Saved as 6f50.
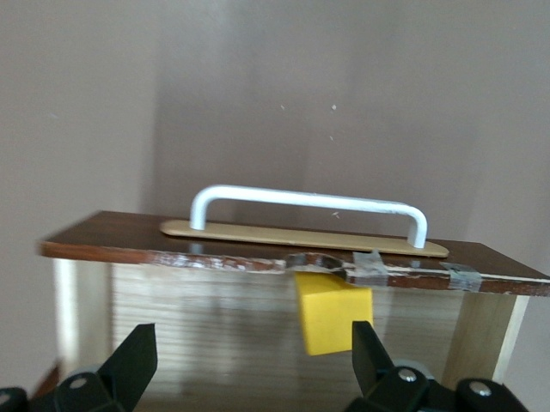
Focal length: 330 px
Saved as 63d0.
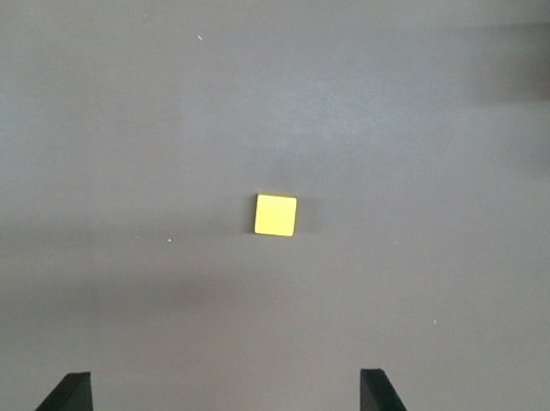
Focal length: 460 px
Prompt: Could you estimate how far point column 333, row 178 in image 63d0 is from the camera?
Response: 62.1cm from the camera.

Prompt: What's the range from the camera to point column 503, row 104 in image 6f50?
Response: It's about 36.6cm away.

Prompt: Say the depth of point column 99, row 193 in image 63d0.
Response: 61.3cm.

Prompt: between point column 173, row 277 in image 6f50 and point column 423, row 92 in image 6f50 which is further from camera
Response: Farther: point column 423, row 92 in image 6f50

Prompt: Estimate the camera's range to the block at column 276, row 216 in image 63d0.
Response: Approximately 57.6cm.

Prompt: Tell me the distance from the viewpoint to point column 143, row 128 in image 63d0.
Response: I'd say 60.6cm.

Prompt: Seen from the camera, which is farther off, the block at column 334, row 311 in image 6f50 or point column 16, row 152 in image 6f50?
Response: Point column 16, row 152 in image 6f50 is further.

